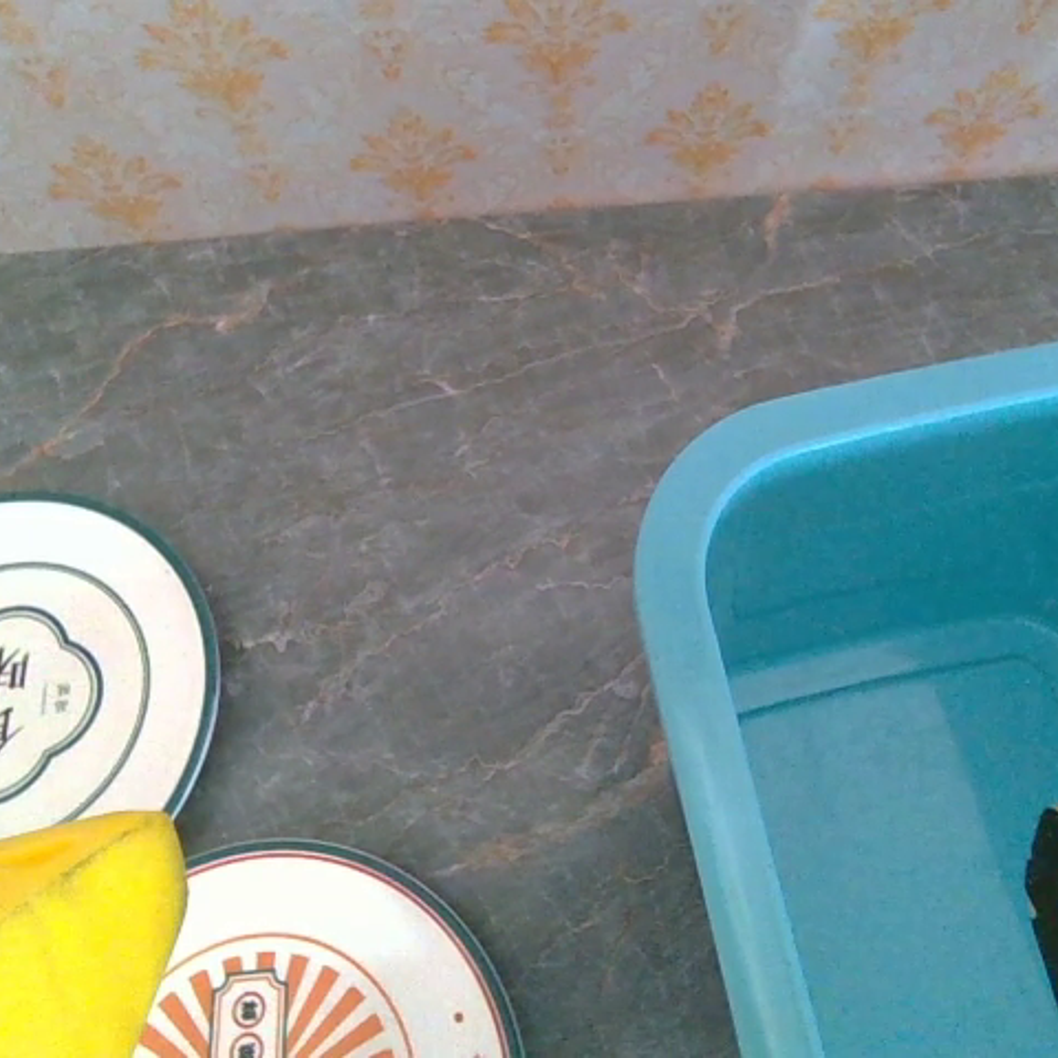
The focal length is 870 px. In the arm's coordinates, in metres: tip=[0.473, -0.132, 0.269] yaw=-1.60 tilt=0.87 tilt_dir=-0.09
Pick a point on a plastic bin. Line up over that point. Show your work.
Plastic bin: pixel (962, 596)
Going straight down, the gripper lands at: (563, 897)
Offset right in the image ≈ 0.151 m
Offset up in the image ≈ 0.104 m
Image right, in the arm's axes = (cos(yaw), sin(yaw)) = (cos(-1.60), sin(-1.60)) = (-0.029, -1.000)
Image up, in the arm's axes = (-sin(yaw), cos(yaw)) = (1.000, -0.029)
Move = offset right · image right + offset up · image up = 0.151 · (-0.029, -1.000) + 0.104 · (1.000, -0.029) = (0.100, -0.154) m
New position = tip + move = (0.473, -0.132) + (0.100, -0.154) = (0.573, -0.286) m
Length of the move = √(0.100² + (-0.154)²) = 0.184 m
Lined up before moving (within 0.02 m)? 0.184 ≥ 0.02, so no
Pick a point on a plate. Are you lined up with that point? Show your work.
Plate: pixel (56, 651)
Going straight down, the gripper lands at: (563, 897)
Offset right in the image ≈ -0.208 m
Offset up in the image ≈ 0.092 m
Image right, in the arm's axes = (cos(yaw), sin(yaw)) = (cos(-1.60), sin(-1.60)) = (-0.029, -1.000)
Image up, in the arm's axes = (-sin(yaw), cos(yaw)) = (1.000, -0.029)
Move = offset right · image right + offset up · image up = -0.208 · (-0.029, -1.000) + 0.092 · (1.000, -0.029) = (0.098, 0.205) m
New position = tip + move = (0.473, -0.132) + (0.098, 0.205) = (0.571, 0.073) m
Length of the move = √(0.098² + 0.205²) = 0.227 m
Lined up (within 0.02 m)? 0.227 ≥ 0.02, so no
